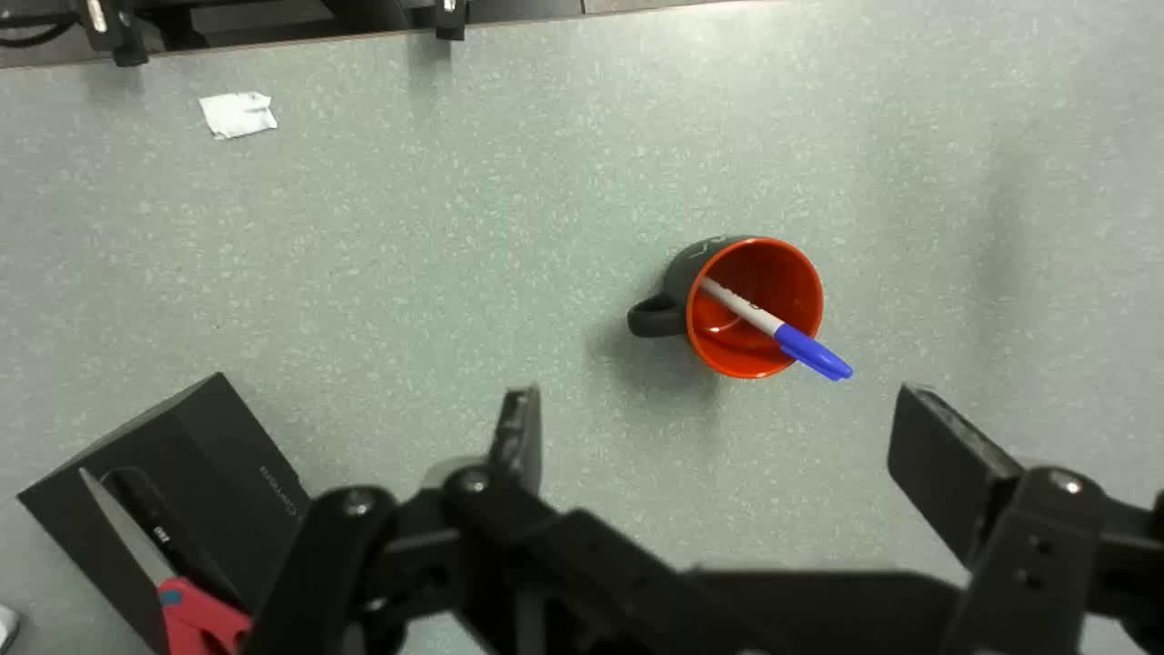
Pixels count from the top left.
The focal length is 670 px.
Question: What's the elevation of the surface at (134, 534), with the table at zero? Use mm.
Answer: 83

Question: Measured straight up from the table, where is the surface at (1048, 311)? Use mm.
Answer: 0

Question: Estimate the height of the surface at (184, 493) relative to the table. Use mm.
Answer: 79

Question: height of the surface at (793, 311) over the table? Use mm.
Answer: 59

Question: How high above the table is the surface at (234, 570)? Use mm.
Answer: 82

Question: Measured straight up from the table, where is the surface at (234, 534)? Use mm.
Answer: 80

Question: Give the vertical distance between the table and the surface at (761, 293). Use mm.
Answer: 26

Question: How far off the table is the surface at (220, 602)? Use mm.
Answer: 91

